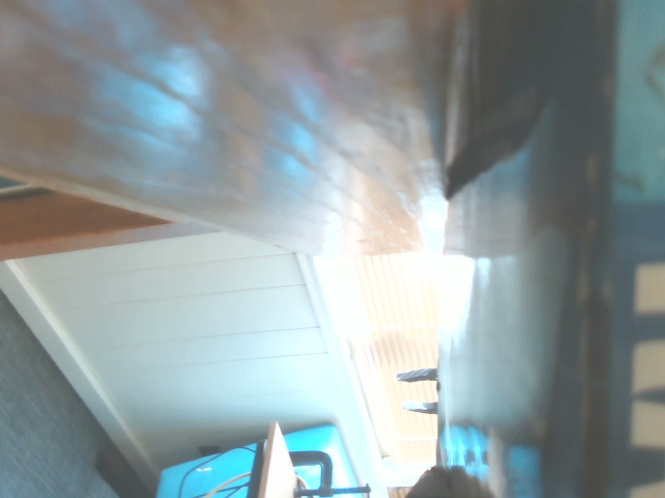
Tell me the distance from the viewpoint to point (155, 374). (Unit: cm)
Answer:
204.3 cm
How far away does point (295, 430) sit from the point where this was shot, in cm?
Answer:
213.9 cm
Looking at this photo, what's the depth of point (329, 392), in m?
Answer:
2.002 m
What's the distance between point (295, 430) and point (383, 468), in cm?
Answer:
37.1 cm
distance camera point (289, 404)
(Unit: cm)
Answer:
206.4 cm
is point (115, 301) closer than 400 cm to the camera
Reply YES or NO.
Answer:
YES
